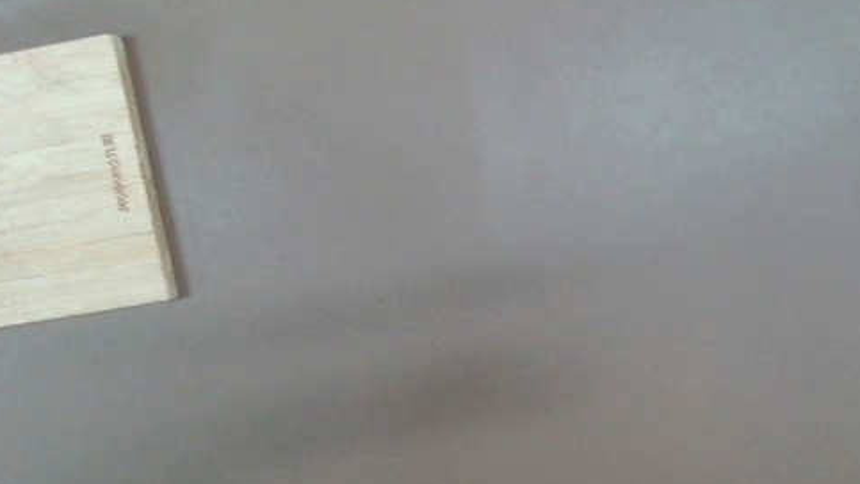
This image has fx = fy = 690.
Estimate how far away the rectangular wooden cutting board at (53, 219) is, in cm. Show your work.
True span ≈ 23.6 cm
Endpoints: (25, 50), (69, 315)
Span in the image = √((69 - 25)² + (315 - 50)²) = 269 px
Distance = focal length × true span / span in the image = 690 × 23.6 / 269 = 60.5 cm
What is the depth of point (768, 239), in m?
0.59
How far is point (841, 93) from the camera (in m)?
0.57
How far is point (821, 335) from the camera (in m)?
0.60
